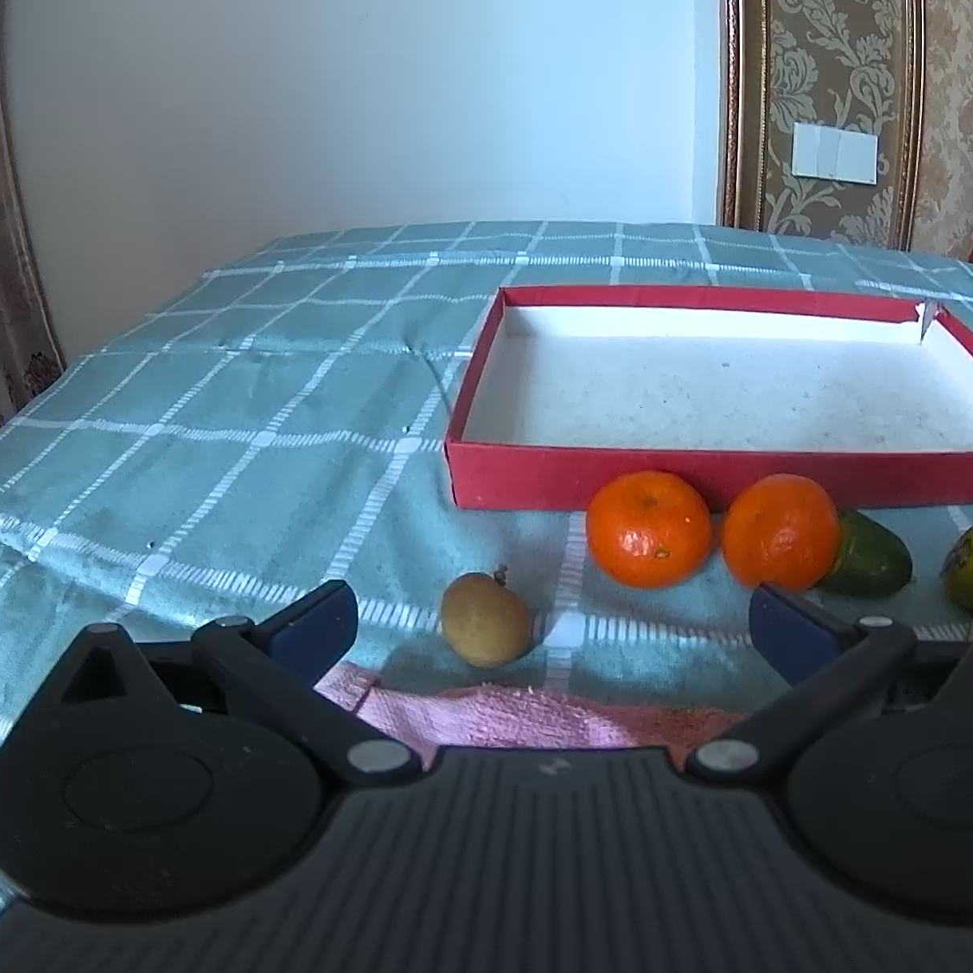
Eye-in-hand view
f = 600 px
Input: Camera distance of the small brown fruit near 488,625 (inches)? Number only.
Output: 6.7
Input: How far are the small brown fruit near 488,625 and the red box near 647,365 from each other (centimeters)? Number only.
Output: 21.7
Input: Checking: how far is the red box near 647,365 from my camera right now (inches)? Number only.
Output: 13.7
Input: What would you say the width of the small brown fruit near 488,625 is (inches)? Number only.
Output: 1.0
